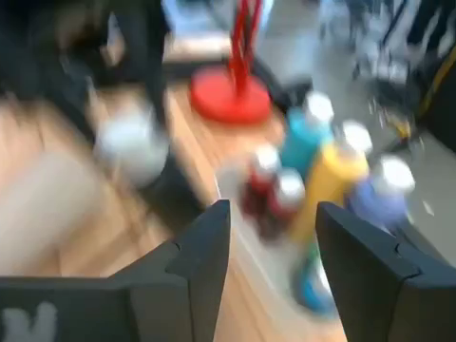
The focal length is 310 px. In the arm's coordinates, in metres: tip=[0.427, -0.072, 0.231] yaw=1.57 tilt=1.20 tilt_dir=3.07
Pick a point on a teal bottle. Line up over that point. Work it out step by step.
Teal bottle: at (310, 119)
Where the gripper would land: below the image
Gap right in the image ≈ 0.065 m
Gap up in the image ≈ 0.201 m
Image right, in the arm's axes = (cos(yaw), sin(yaw)) = (cos(1.57), sin(1.57)) = (0.001, 1.000)
Image up, in the arm's axes = (-sin(yaw), cos(yaw)) = (-1.000, 0.001)
Move = gap right × image right + gap up × image up = 0.065 × (0.001, 1.000) + 0.201 × (-1.000, 0.001) = (-0.201, 0.065) m
Target = tip + move = (0.427, -0.072) + (-0.201, 0.065) = (0.226, -0.007) m
Distance to move = √((-0.201)² + 0.065²) = 0.211 m
Lined up already (within 0.02 m)? 0.211 ≥ 0.02, so no
